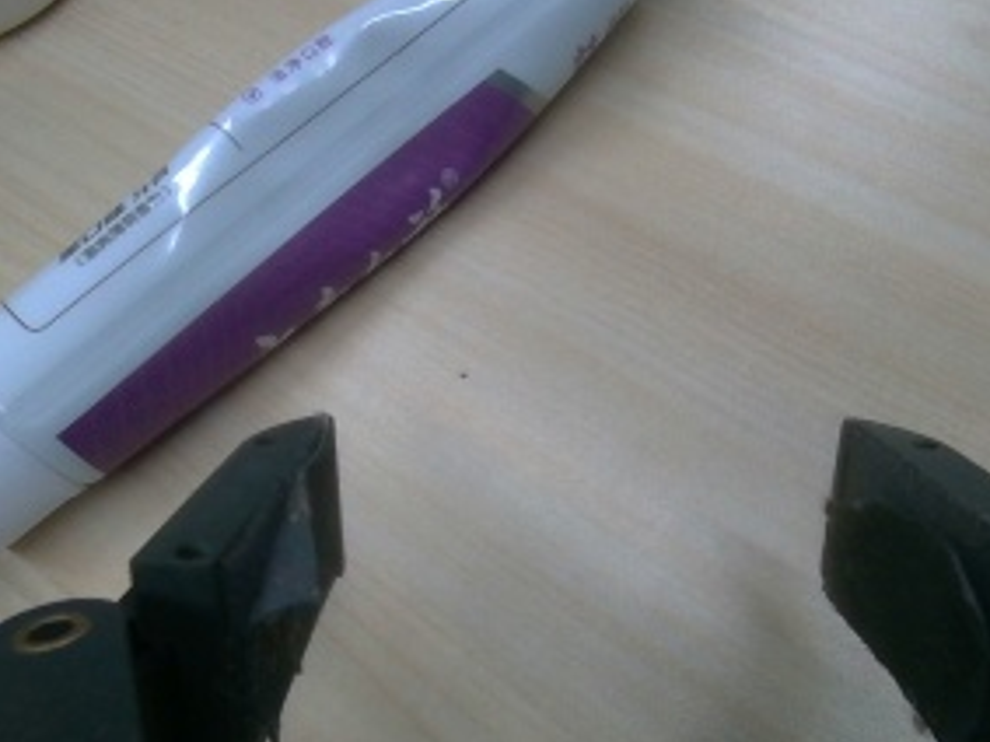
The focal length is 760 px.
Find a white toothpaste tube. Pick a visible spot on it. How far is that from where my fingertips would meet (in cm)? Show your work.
Where the fingertips would meet: at (573, 456), depth ≈ 11.2 cm
White toothpaste tube: at (348, 148), depth ≈ 13.7 cm
Ahead = object depth - fingertip depth = 13.7 - 11.2 = 2.5 cm
Right of the fingertips ≈ -3.9 cm
Down from the fingertips ≈ -5.4 cm
Total distance = sqrt(ahead^2 + right^2 + down^2) = sqrt(2.5^2 + (-3.9)^2 + (-5.4)^2) = 7.1 cm
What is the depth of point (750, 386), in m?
0.14
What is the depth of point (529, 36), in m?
0.14
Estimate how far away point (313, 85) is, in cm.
13.4
